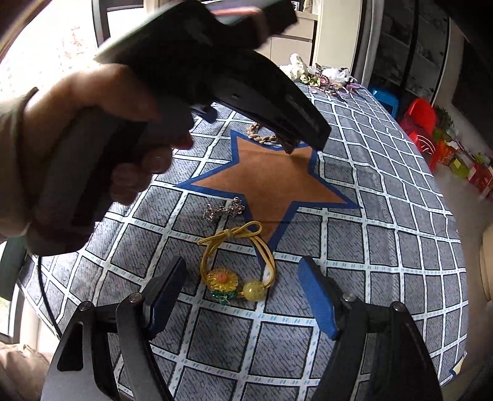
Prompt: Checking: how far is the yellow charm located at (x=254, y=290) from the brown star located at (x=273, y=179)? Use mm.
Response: approx 99 mm

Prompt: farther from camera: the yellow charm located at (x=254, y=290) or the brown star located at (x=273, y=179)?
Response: I'd go with the brown star.

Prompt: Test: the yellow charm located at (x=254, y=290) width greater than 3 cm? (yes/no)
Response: no

